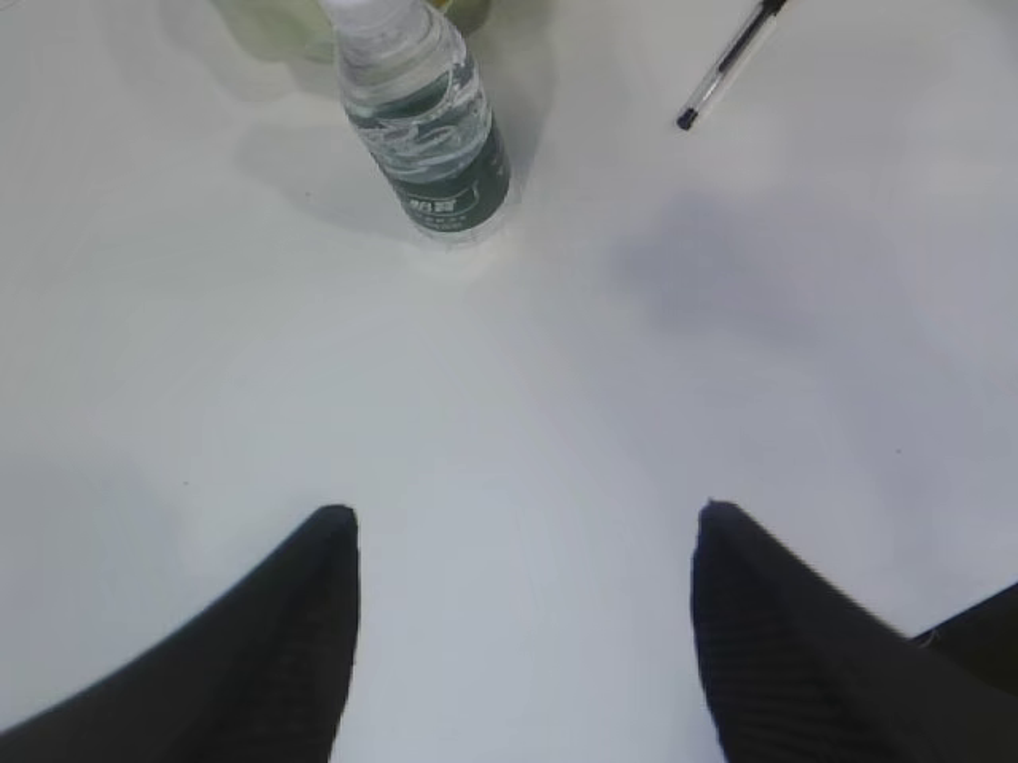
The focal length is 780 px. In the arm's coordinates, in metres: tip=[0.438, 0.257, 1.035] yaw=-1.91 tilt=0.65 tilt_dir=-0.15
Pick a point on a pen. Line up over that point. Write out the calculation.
Pen: pixel (719, 70)
Going straight down, the gripper lands at: (591, 568)
Gap right in the picture ≈ 0.074 m
Gap up in the picture ≈ 0.263 m
Picture right, in the arm's axes = (cos(yaw), sin(yaw)) = (cos(-1.91), sin(-1.91)) = (-0.333, -0.943)
Picture up, in the arm's axes = (-sin(yaw), cos(yaw)) = (0.943, -0.333)
Move = gap right · picture right + gap up · picture up = 0.074 · (-0.333, -0.943) + 0.263 · (0.943, -0.333) = (0.223, -0.157) m
New position = tip + move = (0.438, 0.257) + (0.223, -0.157) = (0.661, 0.100) m
Length of the move = √(0.223² + (-0.157)²) = 0.273 m
Lined up to begin with (within 0.02 m)? 0.273 ≥ 0.02, so no
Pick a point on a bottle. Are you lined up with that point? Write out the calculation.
Bottle: pixel (415, 102)
Going straight down, the gripper lands at: (591, 568)
Gap right in the picture ≈ -0.060 m
Gap up in the picture ≈ 0.172 m
Picture right, in the arm's axes = (cos(yaw), sin(yaw)) = (cos(-1.91), sin(-1.91)) = (-0.333, -0.943)
Picture up, in the arm's axes = (-sin(yaw), cos(yaw)) = (0.943, -0.333)
Move = gap right · picture right + gap up · picture up = -0.060 · (-0.333, -0.943) + 0.172 · (0.943, -0.333) = (0.182, -0.001) m
New position = tip + move = (0.438, 0.257) + (0.182, -0.001) = (0.620, 0.256) m
Length of the move = √(0.182² + (-0.001)²) = 0.182 m
Lined up (within 0.02 m)? 0.182 ≥ 0.02, so no
